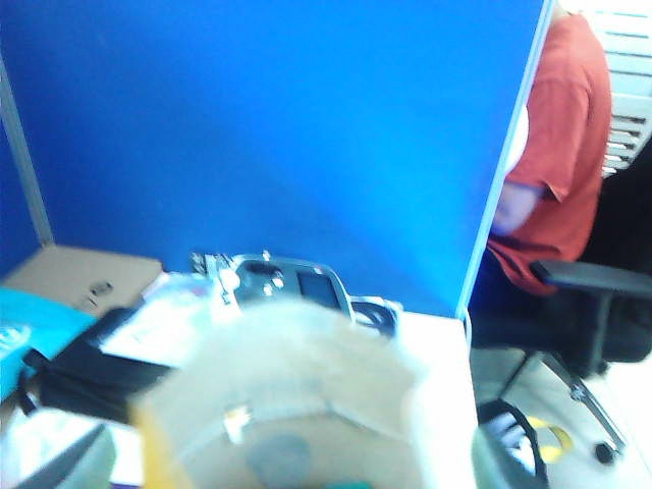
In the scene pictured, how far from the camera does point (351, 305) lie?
1.990 feet

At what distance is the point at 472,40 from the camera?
1.437 feet

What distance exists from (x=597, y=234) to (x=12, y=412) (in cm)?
119.8

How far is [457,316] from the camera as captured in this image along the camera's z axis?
0.624 m

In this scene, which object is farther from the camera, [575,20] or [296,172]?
[575,20]

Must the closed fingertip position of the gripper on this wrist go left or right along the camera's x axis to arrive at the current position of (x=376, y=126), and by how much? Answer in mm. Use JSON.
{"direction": "right", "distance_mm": 54}

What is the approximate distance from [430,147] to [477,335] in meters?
0.729

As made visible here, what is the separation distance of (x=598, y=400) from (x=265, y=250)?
1141 mm

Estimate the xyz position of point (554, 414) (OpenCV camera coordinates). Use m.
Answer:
(0.628, 0.481, 1.327)

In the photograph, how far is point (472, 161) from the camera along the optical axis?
0.503 metres

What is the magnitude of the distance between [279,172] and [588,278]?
2.264ft

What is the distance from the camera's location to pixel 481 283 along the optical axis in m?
1.090

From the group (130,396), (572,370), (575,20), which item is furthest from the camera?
(572,370)

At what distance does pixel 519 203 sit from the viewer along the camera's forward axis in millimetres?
929

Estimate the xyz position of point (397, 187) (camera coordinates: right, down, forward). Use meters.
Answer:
(0.073, -0.067, 0.534)

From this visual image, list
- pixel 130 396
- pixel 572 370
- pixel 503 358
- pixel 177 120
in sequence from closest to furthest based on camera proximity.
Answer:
pixel 130 396 < pixel 177 120 < pixel 572 370 < pixel 503 358

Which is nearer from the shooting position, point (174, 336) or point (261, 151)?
point (174, 336)

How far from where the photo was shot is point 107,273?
0.636 metres

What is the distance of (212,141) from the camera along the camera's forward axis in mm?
542

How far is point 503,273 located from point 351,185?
65.2 cm

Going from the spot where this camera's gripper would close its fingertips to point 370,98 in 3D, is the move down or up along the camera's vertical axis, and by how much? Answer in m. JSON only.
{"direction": "up", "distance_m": 0.192}

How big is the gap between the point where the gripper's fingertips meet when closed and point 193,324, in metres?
0.441

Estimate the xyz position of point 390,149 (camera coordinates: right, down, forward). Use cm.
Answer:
(6.2, -10.7, 51.0)

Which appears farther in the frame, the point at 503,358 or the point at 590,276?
the point at 503,358

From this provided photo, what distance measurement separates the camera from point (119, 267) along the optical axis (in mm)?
649

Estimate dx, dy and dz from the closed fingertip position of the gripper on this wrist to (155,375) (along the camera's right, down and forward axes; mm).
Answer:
(-156, 82, 333)

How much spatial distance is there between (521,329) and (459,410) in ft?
2.152
